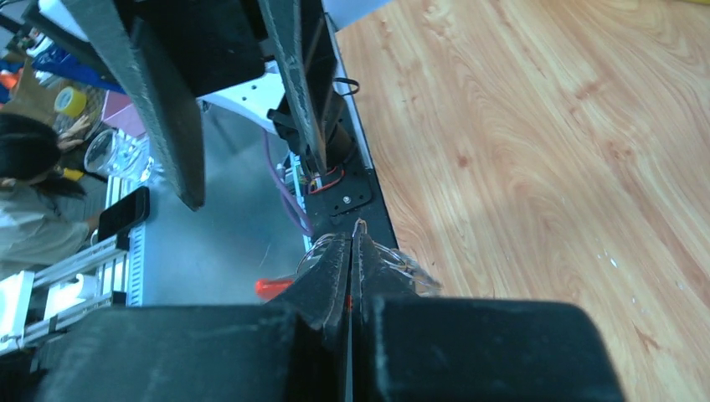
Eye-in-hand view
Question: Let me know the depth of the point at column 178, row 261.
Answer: Close to 62.3 centimetres.

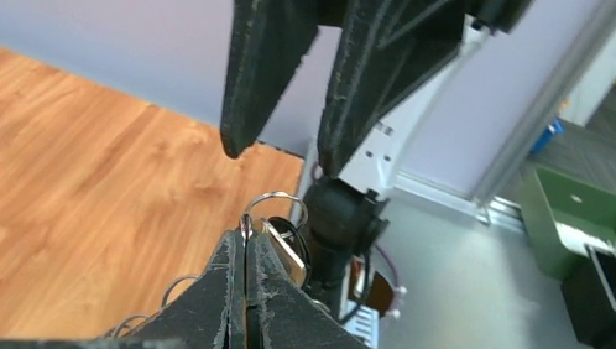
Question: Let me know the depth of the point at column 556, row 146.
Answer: Close to 350.4 centimetres.

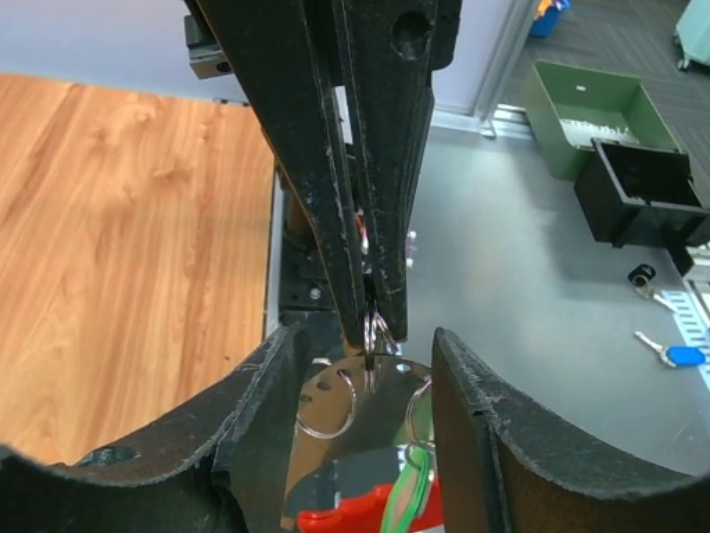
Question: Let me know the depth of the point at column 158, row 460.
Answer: Close to 7.2 centimetres.

